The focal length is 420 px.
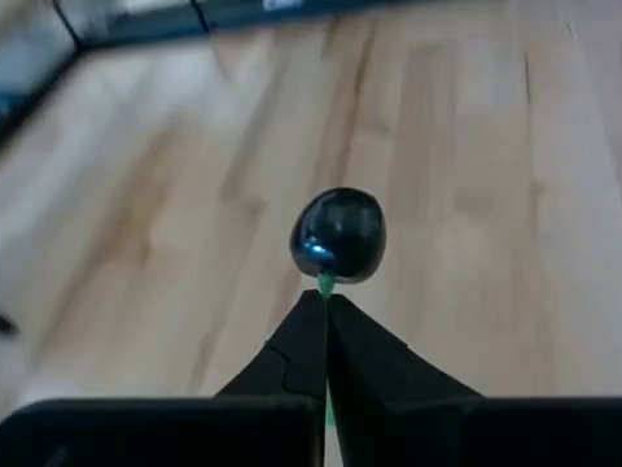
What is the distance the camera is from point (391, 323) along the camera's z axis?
23.2 cm

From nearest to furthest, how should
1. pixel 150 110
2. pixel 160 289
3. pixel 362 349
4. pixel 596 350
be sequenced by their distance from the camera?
pixel 362 349, pixel 596 350, pixel 160 289, pixel 150 110

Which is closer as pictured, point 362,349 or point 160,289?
point 362,349

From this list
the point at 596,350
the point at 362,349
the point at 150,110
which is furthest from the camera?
the point at 150,110

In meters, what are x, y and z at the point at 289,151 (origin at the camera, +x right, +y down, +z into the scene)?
(-0.018, -0.067, 0.342)

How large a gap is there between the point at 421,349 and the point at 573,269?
92 millimetres

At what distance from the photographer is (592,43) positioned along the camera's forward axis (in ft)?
1.122

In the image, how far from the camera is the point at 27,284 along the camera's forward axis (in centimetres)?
31.3

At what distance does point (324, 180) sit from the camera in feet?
1.024

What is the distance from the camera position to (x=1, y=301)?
0.308 m

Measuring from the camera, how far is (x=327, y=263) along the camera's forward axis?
99mm

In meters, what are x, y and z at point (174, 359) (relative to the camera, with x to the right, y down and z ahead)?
(-0.082, 0.076, 0.246)

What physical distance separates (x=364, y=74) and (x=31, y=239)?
0.329m

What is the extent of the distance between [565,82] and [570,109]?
0.032 metres

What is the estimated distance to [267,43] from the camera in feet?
1.525

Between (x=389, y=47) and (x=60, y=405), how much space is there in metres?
0.427

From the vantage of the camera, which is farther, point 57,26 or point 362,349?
point 57,26

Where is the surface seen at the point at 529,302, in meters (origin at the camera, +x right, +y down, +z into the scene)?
(0.113, 0.036, 0.224)

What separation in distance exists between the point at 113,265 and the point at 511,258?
0.269 meters

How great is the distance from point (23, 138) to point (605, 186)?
0.553 m

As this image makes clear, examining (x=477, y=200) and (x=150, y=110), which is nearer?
(x=477, y=200)

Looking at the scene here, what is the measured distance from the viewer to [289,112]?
376mm

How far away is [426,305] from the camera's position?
234mm
